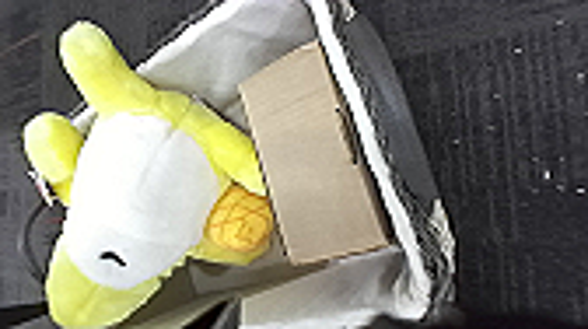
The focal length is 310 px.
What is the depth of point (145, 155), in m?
0.29
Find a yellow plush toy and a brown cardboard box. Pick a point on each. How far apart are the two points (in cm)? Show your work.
Yellow plush toy: pixel (155, 183), depth ≈ 29.3 cm
Brown cardboard box: pixel (320, 194), depth ≈ 23.6 cm
Offset in the image plane ≈ 15.1 cm
Depth offset = 29.3 - 23.6 = 5.7 cm
Distance = √(offset in the image plane² + depth offset²) = √(15.1² + 5.7²) = 16.1 cm
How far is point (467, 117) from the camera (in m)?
0.33
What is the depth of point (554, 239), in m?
0.29
